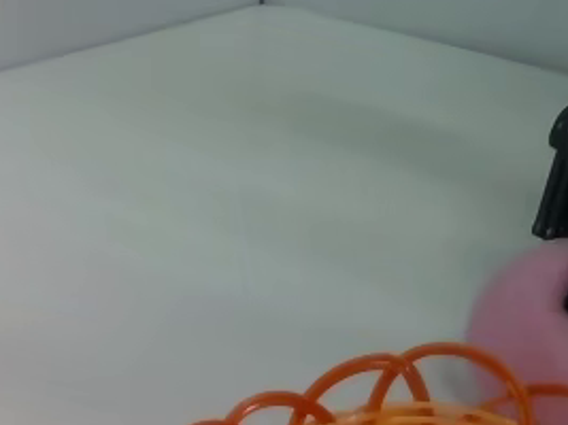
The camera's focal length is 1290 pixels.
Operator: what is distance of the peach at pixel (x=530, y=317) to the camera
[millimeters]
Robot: 381
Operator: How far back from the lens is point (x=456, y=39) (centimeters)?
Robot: 81.3
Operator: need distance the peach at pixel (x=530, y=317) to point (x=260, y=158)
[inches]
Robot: 8.8
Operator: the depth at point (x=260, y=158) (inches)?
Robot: 22.9
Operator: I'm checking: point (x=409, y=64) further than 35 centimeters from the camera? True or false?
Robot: true
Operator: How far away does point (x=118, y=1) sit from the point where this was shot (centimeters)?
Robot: 71.3
